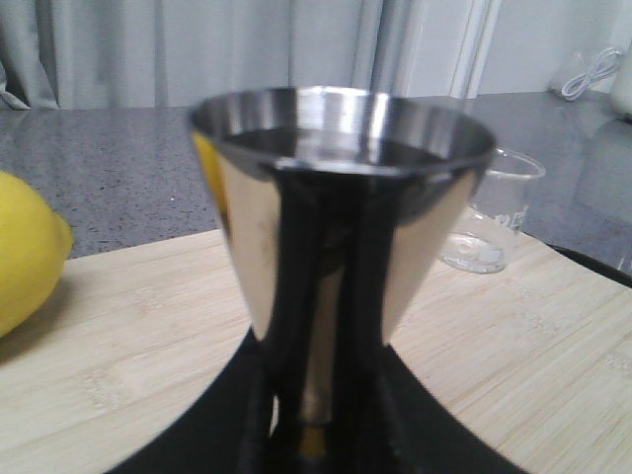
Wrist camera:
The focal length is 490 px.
1. Compute the depth difference, the point at [173, 198] minus the point at [105, 389].
0.187 meters.
2. I'd like the distance from the camera to the lemon at [25, 247].
0.165 meters.
3. How far is the point at [321, 75] from me, looking through this camera?
0.710 meters.
